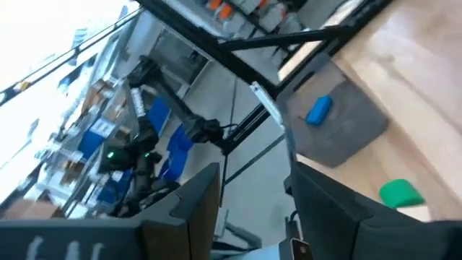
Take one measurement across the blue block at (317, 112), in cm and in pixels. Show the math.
Physical span ~ 6.5 cm
Opposite edges: (311, 124), (327, 96)
Span in the image = sqrt((327 - 311)**2 + (124 - 96)**2) = 32 px
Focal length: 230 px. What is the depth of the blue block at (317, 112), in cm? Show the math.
Distance = focal length * physical span / span in the image = 230 * 6.5 / 32 = 46.7 cm
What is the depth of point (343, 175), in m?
0.369
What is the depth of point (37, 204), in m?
2.929
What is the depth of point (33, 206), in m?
2.886
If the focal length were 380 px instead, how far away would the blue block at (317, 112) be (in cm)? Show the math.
Distance = focal length * physical span / span in the image = 380 * 6.5 / 32 = 77.2 cm
